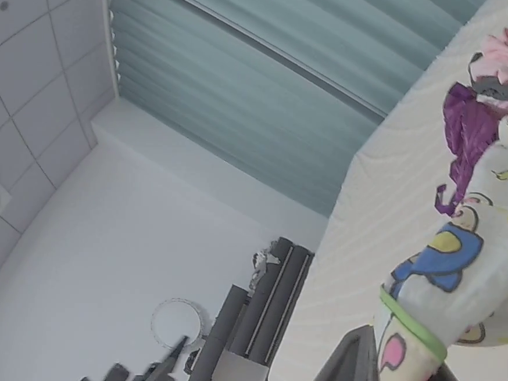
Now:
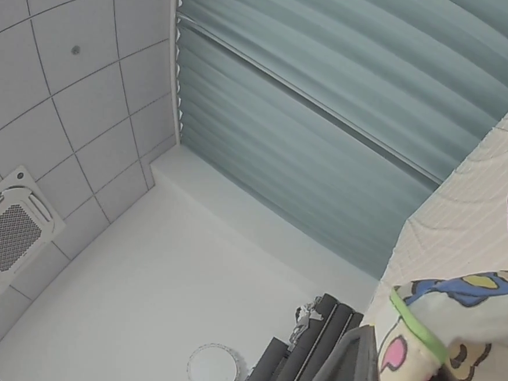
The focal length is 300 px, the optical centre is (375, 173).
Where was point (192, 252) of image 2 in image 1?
[143, 209]
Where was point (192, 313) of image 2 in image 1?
[149, 270]
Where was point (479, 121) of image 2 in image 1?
[423, 51]
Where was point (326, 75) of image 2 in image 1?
[267, 9]
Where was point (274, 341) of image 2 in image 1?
[234, 288]
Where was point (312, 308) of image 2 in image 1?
[269, 252]
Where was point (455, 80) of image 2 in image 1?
[400, 10]
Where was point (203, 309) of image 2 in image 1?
[160, 265]
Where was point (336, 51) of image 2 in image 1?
out of view
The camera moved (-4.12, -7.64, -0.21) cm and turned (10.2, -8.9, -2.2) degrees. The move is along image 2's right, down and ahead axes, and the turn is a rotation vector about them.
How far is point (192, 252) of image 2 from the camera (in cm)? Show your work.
In image 1: (143, 209)
Lens distortion: too large to triangulate
Estimated depth ≈ 291.3 cm
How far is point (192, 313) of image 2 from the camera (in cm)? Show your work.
In image 1: (149, 270)
Lens distortion: too large to triangulate
Estimated depth ≈ 256.2 cm
